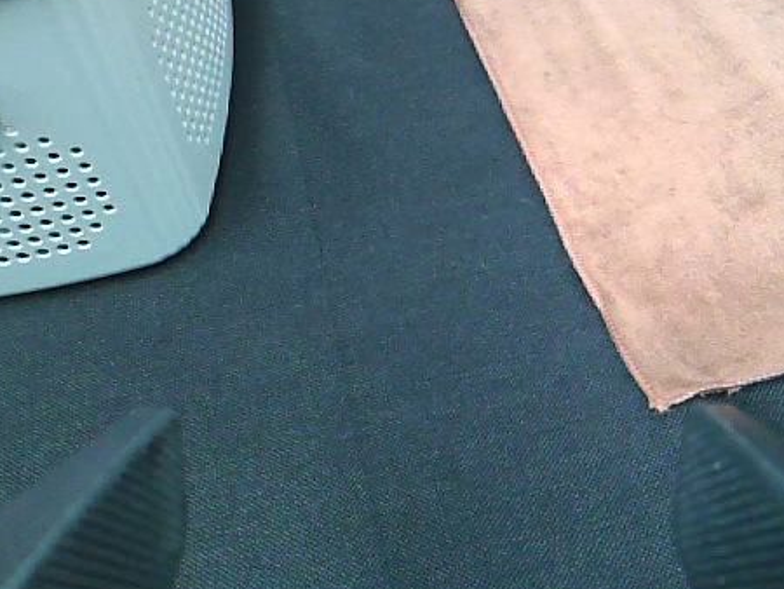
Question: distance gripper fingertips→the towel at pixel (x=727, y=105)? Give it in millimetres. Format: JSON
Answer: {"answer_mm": 441}

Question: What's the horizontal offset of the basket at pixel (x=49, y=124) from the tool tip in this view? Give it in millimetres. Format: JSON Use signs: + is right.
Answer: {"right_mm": -158}

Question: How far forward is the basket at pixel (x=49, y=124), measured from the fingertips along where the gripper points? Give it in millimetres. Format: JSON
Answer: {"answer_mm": 263}

